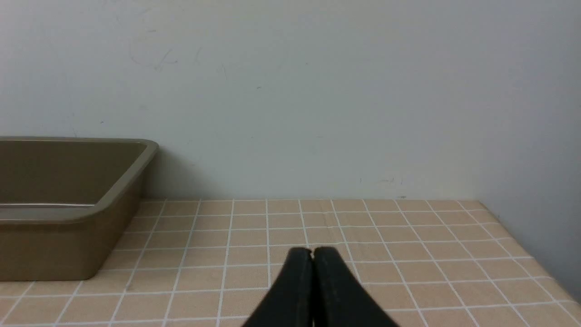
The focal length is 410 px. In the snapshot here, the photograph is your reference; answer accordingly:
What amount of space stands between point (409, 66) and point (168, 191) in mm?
390

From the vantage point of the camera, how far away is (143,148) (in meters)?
0.563

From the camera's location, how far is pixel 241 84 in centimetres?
56.1

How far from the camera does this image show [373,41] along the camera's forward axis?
1.791 ft

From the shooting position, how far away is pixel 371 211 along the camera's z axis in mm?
595

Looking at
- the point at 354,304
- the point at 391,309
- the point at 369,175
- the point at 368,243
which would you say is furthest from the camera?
the point at 369,175

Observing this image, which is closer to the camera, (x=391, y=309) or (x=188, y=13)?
(x=391, y=309)

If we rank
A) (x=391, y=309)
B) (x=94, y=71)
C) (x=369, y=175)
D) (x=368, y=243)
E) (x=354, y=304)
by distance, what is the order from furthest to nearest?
1. (x=369, y=175)
2. (x=94, y=71)
3. (x=368, y=243)
4. (x=391, y=309)
5. (x=354, y=304)

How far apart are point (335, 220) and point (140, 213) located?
0.883 ft

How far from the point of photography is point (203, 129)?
583mm

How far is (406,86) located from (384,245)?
22.3 cm

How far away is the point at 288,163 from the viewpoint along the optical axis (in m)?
0.607

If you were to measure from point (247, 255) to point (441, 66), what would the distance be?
1.179ft

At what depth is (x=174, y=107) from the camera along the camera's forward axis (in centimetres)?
57.1

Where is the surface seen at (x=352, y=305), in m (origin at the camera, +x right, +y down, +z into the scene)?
(0.011, 0.027, 0.083)

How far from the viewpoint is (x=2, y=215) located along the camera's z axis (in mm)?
368

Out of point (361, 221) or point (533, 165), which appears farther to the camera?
point (533, 165)

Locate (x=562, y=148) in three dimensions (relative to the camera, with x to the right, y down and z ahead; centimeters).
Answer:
(39.2, -3.4, 61.6)

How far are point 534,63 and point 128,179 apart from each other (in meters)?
0.544

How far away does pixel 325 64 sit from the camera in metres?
0.555

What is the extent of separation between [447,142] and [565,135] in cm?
17.5

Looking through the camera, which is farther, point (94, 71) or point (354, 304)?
point (94, 71)

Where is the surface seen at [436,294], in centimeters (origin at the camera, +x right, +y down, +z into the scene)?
(14.2, 12.8, 42.7)
